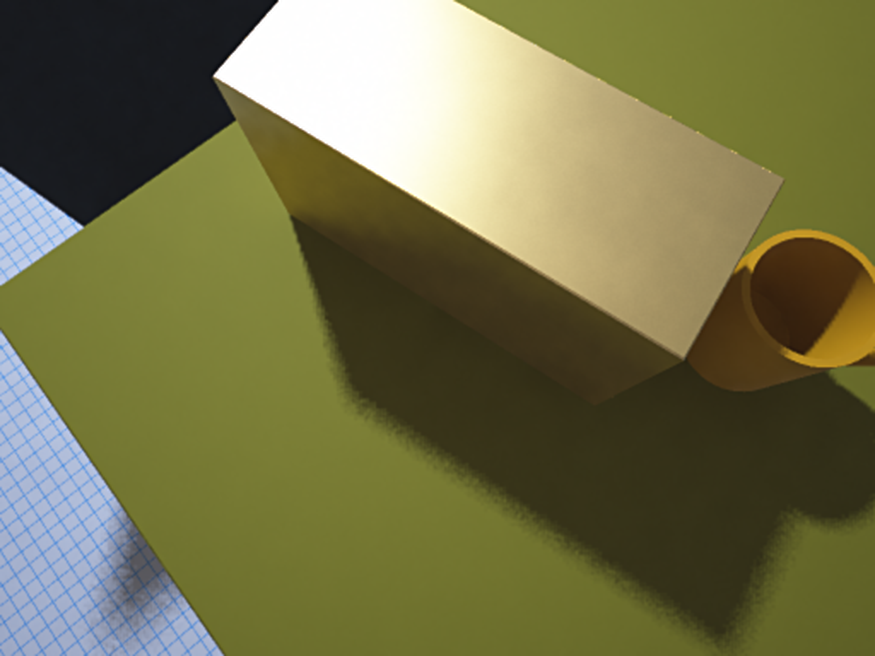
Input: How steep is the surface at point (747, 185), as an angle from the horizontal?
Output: 0 deg
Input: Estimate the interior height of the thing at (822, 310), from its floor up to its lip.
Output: 7.5 cm
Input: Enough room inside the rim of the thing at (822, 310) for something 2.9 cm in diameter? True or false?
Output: true
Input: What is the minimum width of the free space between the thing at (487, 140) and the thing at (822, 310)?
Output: 1.6 cm
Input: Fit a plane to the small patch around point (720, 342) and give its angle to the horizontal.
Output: 89 deg
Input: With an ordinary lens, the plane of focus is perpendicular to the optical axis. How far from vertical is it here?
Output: 75 deg
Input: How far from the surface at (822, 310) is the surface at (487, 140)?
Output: 21.9 cm
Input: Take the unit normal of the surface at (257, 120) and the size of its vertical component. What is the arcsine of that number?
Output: 0 deg
